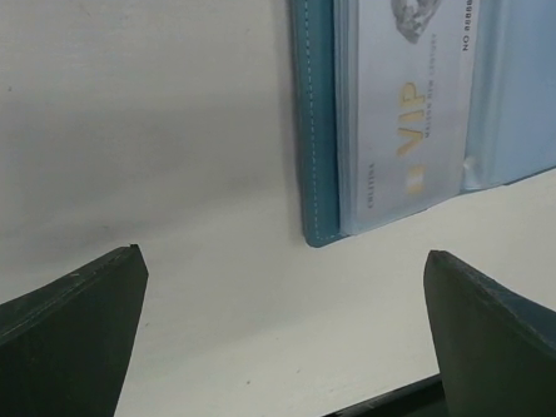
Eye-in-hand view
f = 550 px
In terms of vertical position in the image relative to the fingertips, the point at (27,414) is further down.
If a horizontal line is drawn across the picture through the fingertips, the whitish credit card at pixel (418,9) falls above it.
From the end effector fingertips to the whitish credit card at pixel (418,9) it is 0.10m.
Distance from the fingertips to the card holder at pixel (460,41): 0.11m.
